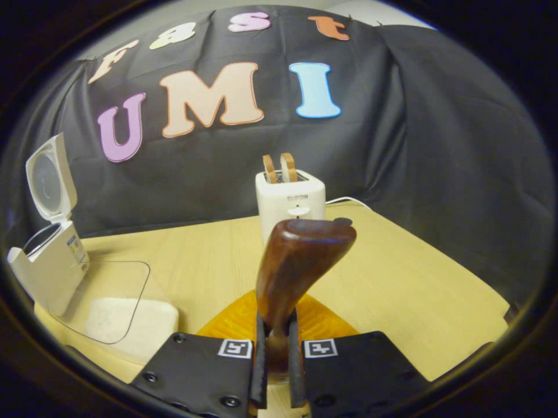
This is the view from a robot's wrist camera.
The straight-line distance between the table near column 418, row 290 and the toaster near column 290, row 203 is 28.6 centimeters.
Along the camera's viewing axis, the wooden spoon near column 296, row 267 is 6.8 centimeters out.
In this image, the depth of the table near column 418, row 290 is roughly 21.8 centimeters.
